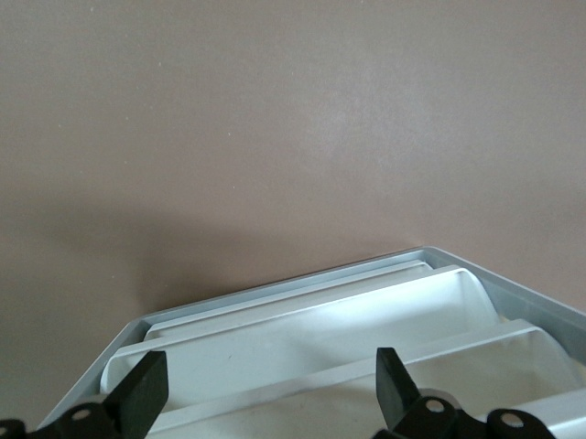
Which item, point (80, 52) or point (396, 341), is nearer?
point (396, 341)

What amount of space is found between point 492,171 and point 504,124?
4.3cm

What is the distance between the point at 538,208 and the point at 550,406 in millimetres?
253

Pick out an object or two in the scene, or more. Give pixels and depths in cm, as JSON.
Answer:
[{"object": "white drawer fronts", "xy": [302, 339], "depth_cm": 24.2}]

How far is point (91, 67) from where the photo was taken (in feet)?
0.94

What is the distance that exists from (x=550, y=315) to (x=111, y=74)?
13.63 inches

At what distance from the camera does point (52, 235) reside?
12.17 inches

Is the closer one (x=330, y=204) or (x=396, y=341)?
(x=396, y=341)

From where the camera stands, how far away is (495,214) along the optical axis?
1.099 ft

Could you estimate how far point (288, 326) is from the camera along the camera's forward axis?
0.788ft

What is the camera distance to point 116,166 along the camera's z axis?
30.3 cm

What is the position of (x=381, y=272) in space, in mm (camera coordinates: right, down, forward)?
(75, 43, 312)

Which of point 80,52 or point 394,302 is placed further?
point 80,52

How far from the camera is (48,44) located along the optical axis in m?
0.28

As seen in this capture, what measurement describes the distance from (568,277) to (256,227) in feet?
1.03

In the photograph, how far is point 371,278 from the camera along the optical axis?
12.15 inches

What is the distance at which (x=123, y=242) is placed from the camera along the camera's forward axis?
31.5 centimetres

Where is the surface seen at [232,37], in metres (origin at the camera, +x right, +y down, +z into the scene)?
(-0.053, -0.153, 0.291)
